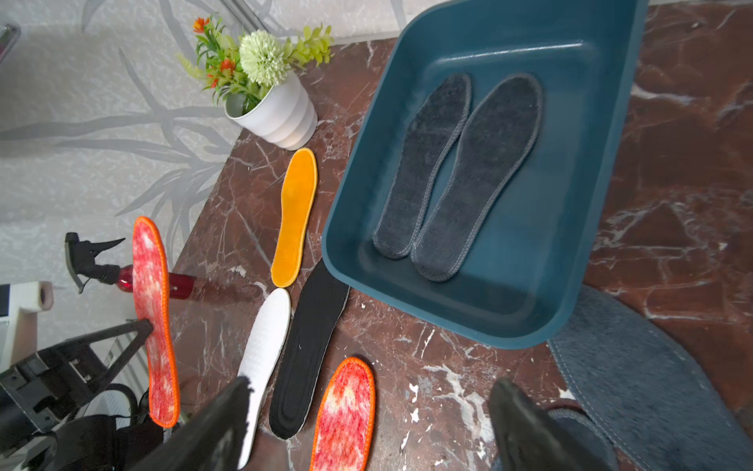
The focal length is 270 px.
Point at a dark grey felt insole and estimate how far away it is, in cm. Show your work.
Location: (500, 131)
Endpoints: (417, 270), (534, 77)
Size in pixels = √((534 − 417)² + (270 − 77)²) = 226 px
Physical size ≈ 25.3 cm
Distance from the camera = focal length × physical size ÷ size in pixels = 270 × 25.3 ÷ 226 = 30.2 cm
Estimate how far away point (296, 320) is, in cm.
38.0
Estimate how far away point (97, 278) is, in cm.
42.9
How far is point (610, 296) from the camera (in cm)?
23.4
